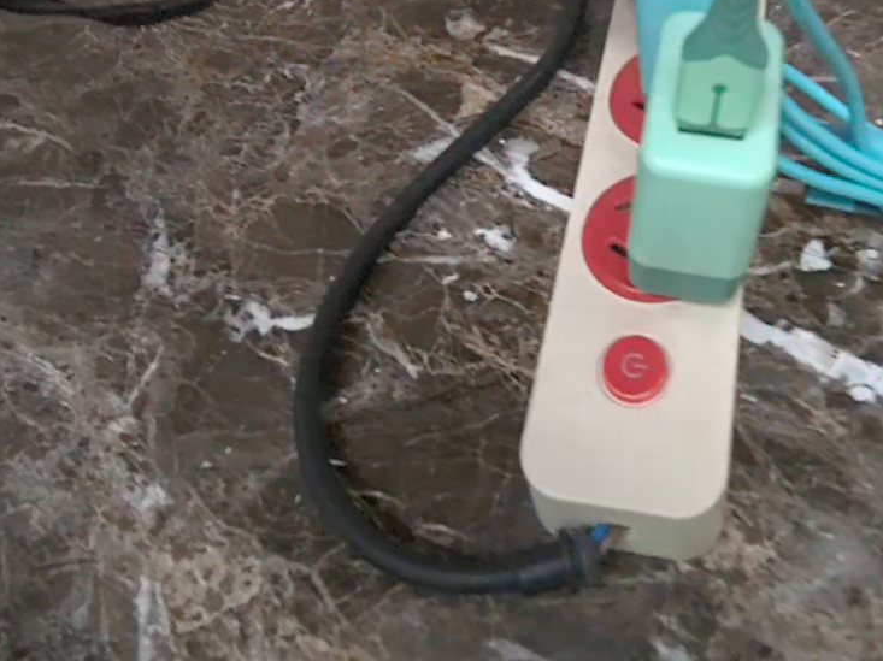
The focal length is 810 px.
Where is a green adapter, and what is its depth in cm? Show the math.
Position in the image: (713, 101)
Edges: (646, 114), (779, 133)
Span in pixels = √((779 − 646)² + (133 − 114)²) = 134 px
True span ≈ 2.5 cm
Depth = focal length × true span / span in pixels = 810 × 2.5 / 134 = 15.1 cm
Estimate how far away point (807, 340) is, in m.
0.216
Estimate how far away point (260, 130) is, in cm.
28.2
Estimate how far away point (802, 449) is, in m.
0.201
